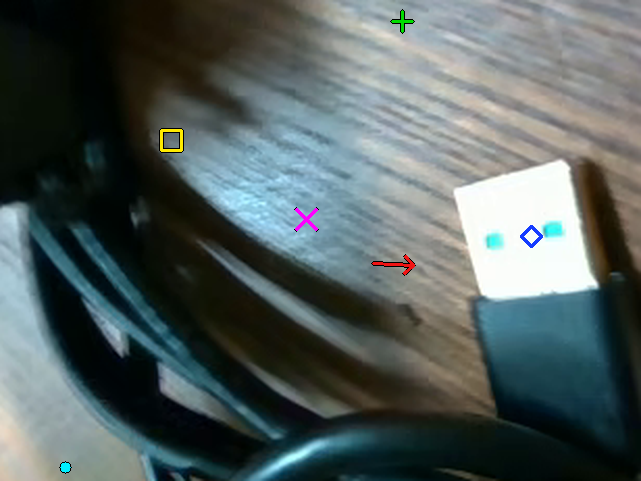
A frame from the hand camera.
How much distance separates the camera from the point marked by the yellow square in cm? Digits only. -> 10.1
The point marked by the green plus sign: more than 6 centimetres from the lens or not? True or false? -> True
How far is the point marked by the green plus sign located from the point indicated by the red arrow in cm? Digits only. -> 2.9
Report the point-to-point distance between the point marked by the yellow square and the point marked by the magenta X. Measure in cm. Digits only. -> 2.5
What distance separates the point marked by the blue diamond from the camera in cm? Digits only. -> 7.3
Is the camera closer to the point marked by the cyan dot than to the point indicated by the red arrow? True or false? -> False
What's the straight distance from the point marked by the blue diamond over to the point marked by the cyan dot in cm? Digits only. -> 13.0
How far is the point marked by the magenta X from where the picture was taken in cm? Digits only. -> 9.3
